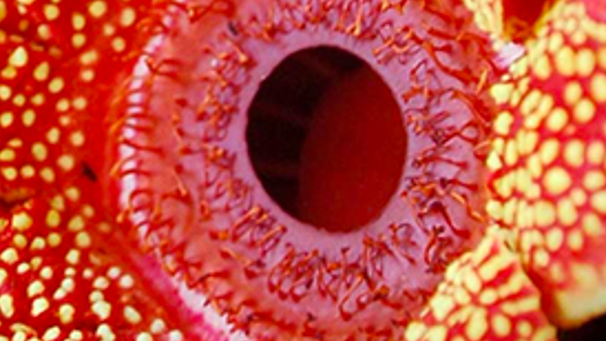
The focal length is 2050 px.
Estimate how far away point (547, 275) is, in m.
0.287
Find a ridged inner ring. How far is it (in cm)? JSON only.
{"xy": [213, 114], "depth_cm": 37.2}
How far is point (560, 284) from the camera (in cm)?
28.5
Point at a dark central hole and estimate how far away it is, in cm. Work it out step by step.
Location: (328, 138)
Endpoints: (301, 52), (352, 229)
Apparent size = sqrt((352 - 301)^2 + (229 - 52)^2) = 184 px
Actual size ≈ 3.3 cm
Distance from the camera = focal length * actual size / apparent size = 2050 * 3.3 / 184 = 36.8 cm
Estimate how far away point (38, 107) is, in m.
0.376
